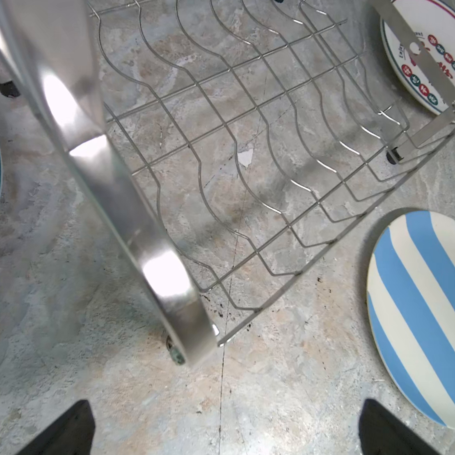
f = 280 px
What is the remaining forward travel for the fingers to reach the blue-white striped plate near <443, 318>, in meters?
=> 0.165 meters
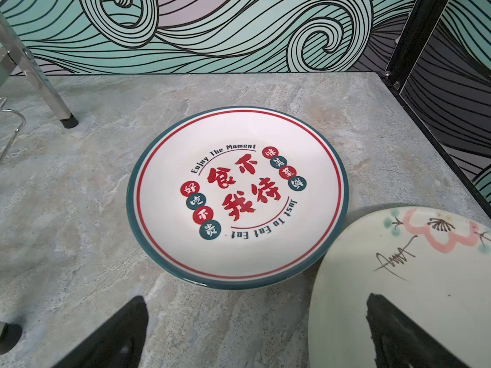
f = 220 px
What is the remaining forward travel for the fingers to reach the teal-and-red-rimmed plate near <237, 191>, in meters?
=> 0.129 meters
